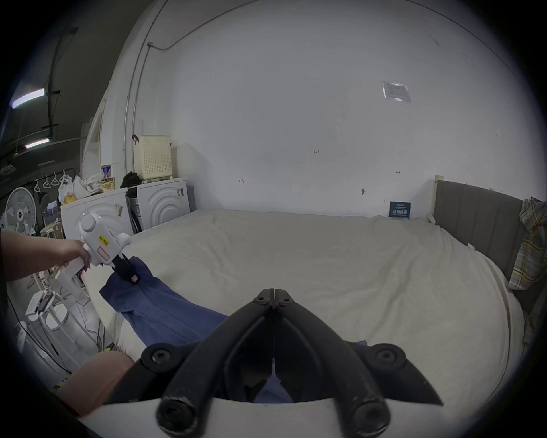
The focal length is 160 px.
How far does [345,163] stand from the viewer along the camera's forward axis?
3.398ft

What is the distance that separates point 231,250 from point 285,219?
48.8cm

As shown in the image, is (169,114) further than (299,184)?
Yes

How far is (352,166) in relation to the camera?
1.02 metres

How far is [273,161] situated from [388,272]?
1.09 meters

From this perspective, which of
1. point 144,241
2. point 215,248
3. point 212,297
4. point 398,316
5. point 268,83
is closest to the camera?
point 398,316

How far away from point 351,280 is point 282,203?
0.94m

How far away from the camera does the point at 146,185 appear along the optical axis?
3.404 ft

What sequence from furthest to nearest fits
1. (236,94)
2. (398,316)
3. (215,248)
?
1. (236,94)
2. (215,248)
3. (398,316)

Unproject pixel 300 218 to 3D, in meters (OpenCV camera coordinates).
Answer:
(0.183, -0.005, 1.063)

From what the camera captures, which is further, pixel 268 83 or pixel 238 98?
pixel 238 98

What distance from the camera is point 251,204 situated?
4.581 feet

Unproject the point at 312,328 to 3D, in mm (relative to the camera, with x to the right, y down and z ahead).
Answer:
(18, 51, 63)

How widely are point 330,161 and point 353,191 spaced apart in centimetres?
27.0

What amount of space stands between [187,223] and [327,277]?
0.96 m

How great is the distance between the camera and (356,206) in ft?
3.56

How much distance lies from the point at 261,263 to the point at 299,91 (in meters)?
1.24

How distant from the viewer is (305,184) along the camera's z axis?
3.888 feet

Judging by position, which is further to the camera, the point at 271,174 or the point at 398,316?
the point at 271,174

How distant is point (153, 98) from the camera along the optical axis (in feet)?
4.94

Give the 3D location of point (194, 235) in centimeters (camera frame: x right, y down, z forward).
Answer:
(-42.6, 8.9, 80.2)

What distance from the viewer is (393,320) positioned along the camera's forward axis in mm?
253

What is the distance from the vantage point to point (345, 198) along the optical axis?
43.34 inches
